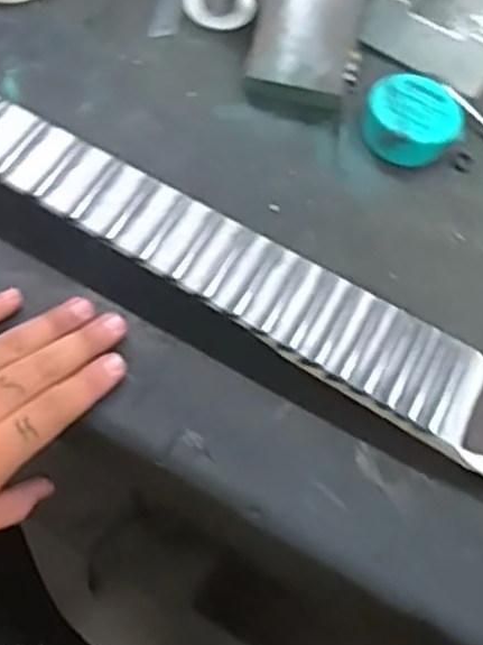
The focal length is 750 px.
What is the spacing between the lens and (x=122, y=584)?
108.1 cm

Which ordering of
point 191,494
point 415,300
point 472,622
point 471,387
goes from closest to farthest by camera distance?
point 472,622
point 471,387
point 415,300
point 191,494

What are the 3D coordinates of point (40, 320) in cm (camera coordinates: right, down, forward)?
(-12.0, -0.1, 43.9)

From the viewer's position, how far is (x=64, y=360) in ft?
1.42

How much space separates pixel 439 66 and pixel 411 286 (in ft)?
0.62

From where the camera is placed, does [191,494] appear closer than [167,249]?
No

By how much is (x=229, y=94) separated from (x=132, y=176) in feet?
0.43

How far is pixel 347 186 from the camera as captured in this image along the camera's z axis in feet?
1.74

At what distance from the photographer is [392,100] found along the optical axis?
536mm

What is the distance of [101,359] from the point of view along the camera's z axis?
43.6 centimetres

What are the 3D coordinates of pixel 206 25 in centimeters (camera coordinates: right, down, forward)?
(-2.8, -23.4, 58.6)

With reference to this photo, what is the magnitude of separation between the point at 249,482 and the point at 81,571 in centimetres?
74.2

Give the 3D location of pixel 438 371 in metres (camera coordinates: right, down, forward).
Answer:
(0.113, 0.028, 0.451)

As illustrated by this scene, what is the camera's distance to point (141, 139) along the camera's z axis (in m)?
0.53

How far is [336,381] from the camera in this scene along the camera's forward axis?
1.446 feet

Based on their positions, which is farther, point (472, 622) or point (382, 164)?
point (382, 164)

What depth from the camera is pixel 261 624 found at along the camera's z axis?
104.2 centimetres

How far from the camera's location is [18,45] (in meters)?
0.54

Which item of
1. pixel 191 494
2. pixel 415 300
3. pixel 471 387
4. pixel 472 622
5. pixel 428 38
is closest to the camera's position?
pixel 472 622

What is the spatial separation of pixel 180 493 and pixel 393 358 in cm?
69.3

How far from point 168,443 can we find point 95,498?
69.3 cm

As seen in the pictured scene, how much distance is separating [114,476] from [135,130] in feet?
2.16
